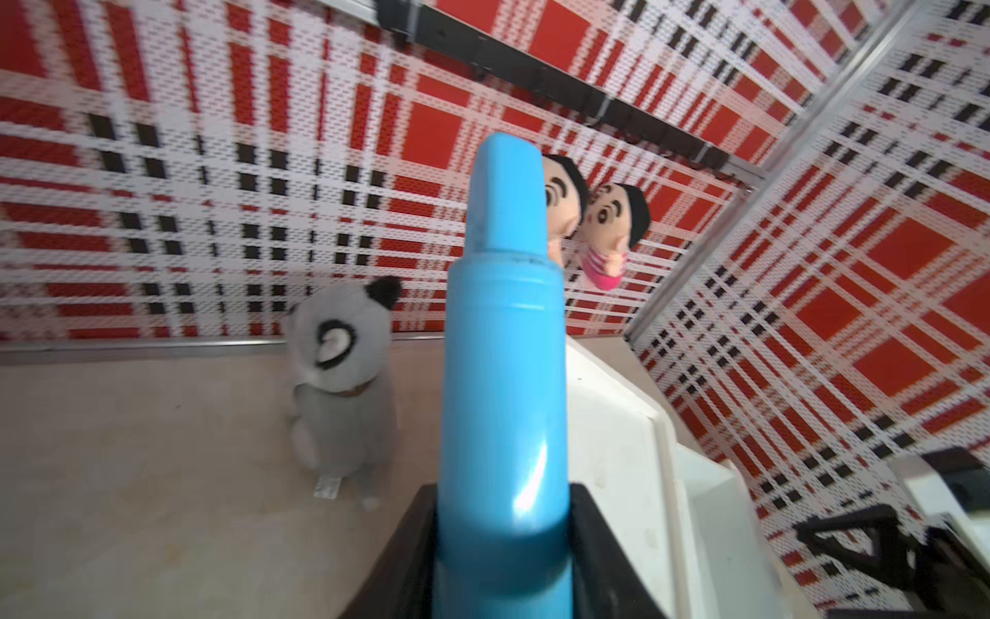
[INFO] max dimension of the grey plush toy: 0.257 m
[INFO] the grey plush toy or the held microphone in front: the held microphone
